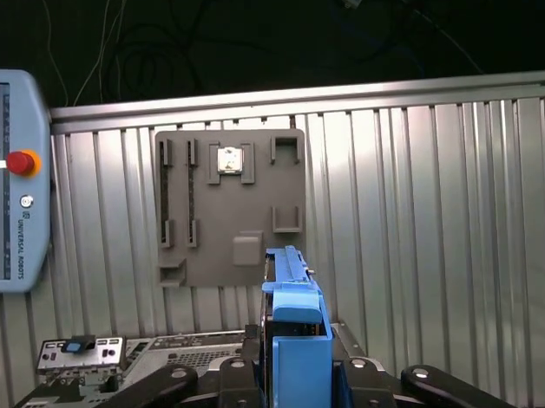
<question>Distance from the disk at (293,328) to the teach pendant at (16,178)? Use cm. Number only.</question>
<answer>48.2</answer>
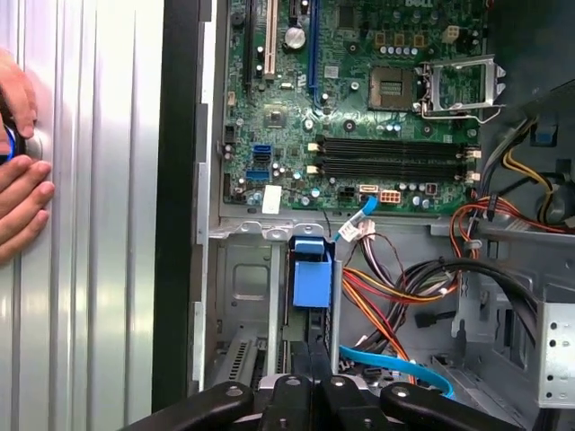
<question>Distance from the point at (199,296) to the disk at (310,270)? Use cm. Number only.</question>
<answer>6.3</answer>
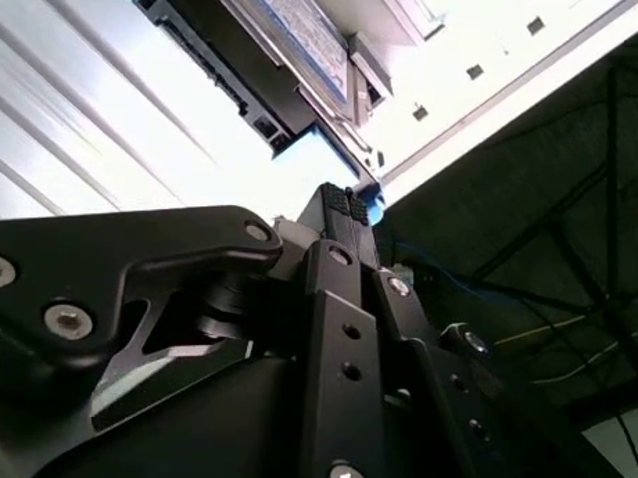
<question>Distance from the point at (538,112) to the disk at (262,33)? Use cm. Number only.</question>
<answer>113.7</answer>
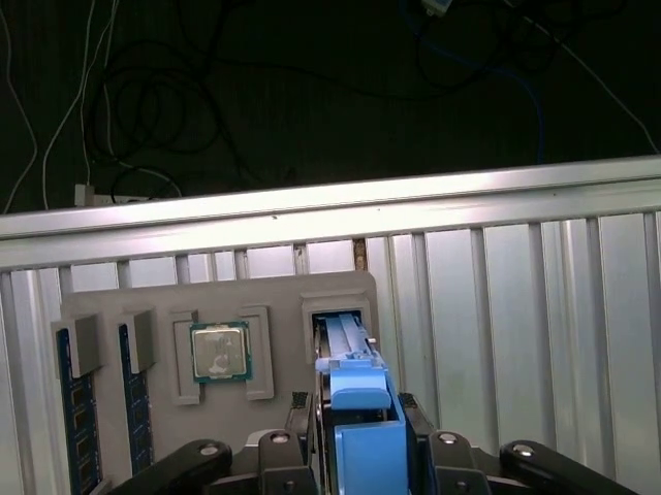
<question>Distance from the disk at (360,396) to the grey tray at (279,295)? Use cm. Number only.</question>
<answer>15.7</answer>
